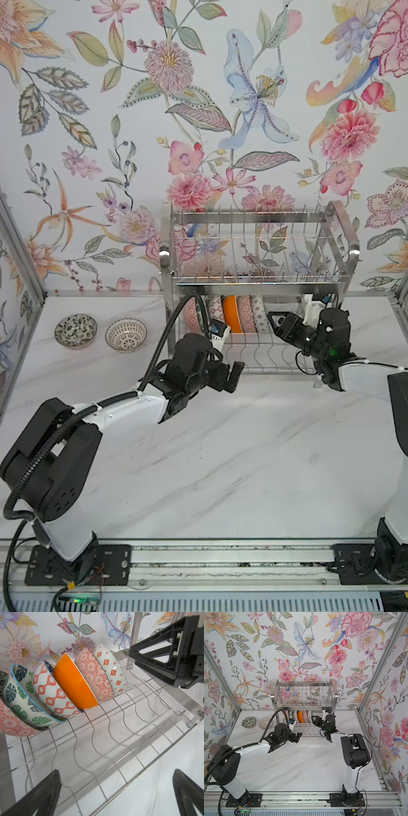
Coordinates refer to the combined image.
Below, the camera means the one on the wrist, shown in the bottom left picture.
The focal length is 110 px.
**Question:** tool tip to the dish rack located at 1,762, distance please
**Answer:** about 19.5 centimeters

